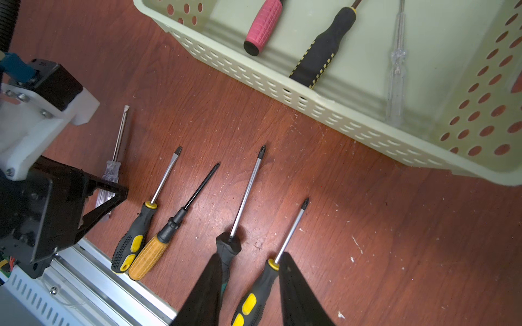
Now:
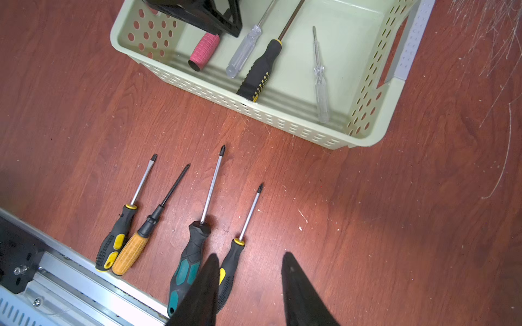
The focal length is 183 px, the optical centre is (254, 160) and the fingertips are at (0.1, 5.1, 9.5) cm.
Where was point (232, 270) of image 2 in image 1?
[264, 297]
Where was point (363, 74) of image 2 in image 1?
[472, 63]
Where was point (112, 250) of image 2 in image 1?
[129, 252]
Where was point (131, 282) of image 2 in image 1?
[148, 286]
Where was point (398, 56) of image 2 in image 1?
out of view
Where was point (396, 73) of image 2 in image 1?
out of view
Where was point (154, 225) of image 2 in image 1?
[175, 229]
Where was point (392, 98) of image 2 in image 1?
out of view
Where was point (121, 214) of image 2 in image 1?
[140, 213]
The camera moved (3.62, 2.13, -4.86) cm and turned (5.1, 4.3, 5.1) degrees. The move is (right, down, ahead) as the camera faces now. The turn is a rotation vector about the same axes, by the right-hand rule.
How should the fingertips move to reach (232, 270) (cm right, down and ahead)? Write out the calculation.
Same point in image 1: (264, 297)
Lens distortion: small
Without the rotation = (264, 297) rotated by (-5.1, -4.3, -5.1) degrees = (264, 323)
Parallax in y = 323 - 270 = 53 px
Pixels from centre = 323 - 160 = 163 px
Depth = (focal length * move down - pixels from centre * move ahead) / parallax = (183 * 2.13 - 163 * (-4.86)) / 53 = (389.79 - (-792.18)) / 53 = 1181.97 / 53 = 22.3 cm
Right of the camera ≈ -2.6 cm
Down from the camera ≈ 12.4 cm
Offset = (right, down, depth) - fingertips = (-2.6, 12.4, 22.3) - (0.1, 5.1, 9.5) = (-2.7, 7.3, 12.8) cm
Between the fingers? no
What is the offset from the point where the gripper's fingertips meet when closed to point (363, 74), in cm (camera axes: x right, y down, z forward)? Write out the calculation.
Same point in image 1: (472, 63)
Lens distortion: small
Without the rotation = (472, 63) rotated by (-5.1, -4.3, -5.1) degrees = (426, 73)
Parallax in x = 426 - 363 = 63 px
Pixels from centre = 426 - 254 = 172 px
Depth = (focal length * move right - pixels from centre * move ahead) / parallax = (183 * 3.62 - 172 * (-4.86)) / 63 = (662.46 - (-835.92)) / 63 = 1498.38 / 63 = 23.8 cm
Right of the camera ≈ 14.3 cm
Down from the camera ≈ -10.6 cm
Offset = (right, down, depth) - fingertips = (14.3, -10.6, 23.8) - (0.1, 5.1, 9.5) = (14.2, -15.7, 14.3) cm
Between the fingers? no
